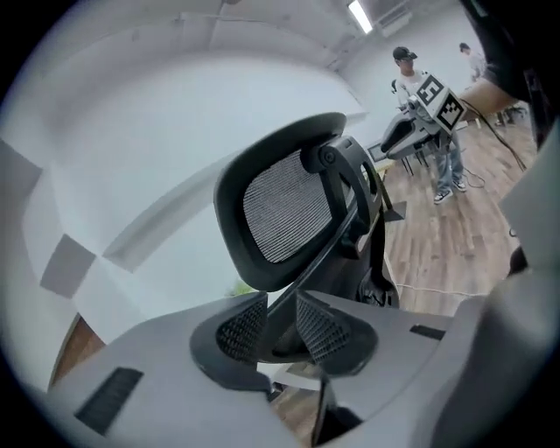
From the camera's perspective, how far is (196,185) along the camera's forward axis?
2.474ft

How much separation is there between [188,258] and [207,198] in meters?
0.411

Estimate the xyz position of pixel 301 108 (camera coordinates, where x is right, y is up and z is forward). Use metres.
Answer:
(0.222, 1.266, 1.168)

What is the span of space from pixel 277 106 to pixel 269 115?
208 mm

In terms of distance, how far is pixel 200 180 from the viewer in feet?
2.494

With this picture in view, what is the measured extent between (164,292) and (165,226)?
0.412 metres

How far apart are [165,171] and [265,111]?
0.921 m

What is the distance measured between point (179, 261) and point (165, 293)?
0.751ft

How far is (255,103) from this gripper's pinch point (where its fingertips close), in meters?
1.357

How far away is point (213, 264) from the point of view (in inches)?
30.57

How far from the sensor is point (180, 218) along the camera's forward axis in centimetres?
71.2

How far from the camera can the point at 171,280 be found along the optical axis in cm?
63.4

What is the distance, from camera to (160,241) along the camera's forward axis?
2.075 feet

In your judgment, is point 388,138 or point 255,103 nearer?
point 388,138

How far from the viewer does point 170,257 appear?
2.138 feet

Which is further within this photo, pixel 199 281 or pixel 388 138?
pixel 199 281

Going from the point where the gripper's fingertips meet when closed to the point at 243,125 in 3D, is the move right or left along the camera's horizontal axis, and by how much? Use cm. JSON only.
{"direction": "left", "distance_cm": 28.3}

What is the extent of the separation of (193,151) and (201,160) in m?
0.079

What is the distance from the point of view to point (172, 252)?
2.180ft

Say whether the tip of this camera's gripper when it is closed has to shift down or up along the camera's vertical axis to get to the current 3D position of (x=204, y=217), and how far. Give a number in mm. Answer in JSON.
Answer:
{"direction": "up", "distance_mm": 97}

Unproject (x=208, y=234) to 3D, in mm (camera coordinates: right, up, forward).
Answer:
(-468, -70, 789)

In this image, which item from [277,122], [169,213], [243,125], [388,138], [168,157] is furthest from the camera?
[277,122]

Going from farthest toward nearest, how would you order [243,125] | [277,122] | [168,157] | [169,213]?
1. [277,122]
2. [243,125]
3. [169,213]
4. [168,157]

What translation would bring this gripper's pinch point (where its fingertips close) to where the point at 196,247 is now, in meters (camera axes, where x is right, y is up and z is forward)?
(-0.541, -0.092, 0.632)

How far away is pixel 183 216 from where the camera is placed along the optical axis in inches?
28.45

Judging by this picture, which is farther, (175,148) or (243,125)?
(243,125)

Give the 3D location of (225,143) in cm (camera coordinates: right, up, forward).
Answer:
(-36.3, 52.8, 74.2)
